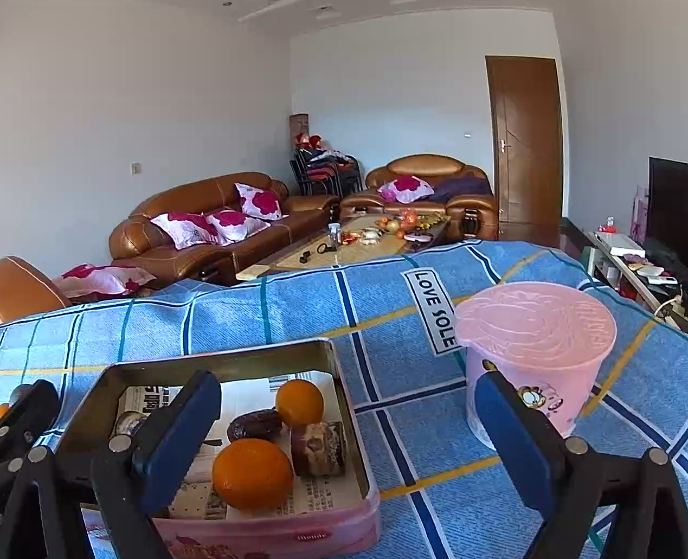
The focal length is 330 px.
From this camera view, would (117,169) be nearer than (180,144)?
Yes

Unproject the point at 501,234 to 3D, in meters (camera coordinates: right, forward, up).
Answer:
(1.701, 3.291, 0.485)

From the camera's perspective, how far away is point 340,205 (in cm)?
346.2

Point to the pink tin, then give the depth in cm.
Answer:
(288, 538), 11.4 cm

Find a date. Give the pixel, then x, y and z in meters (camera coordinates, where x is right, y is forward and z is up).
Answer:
(254, 424), at (-0.056, 0.188, -0.090)

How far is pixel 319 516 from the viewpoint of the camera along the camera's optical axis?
0.11 m

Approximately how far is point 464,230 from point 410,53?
2.40 m

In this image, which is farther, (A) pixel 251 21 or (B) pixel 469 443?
(A) pixel 251 21

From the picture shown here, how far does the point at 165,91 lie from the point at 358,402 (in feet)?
10.44

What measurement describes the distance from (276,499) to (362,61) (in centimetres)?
450.4

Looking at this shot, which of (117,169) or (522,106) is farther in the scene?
(522,106)

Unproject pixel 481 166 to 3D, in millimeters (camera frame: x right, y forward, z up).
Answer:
(1633, 3574, 1351)

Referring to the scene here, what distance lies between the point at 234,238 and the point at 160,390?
7.196ft

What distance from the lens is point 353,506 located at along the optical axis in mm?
117

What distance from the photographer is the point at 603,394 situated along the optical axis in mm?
176

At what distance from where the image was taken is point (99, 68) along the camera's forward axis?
1664mm

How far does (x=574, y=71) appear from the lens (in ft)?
8.02

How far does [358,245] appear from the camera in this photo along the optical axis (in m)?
1.72

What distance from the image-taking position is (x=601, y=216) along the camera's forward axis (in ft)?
7.98
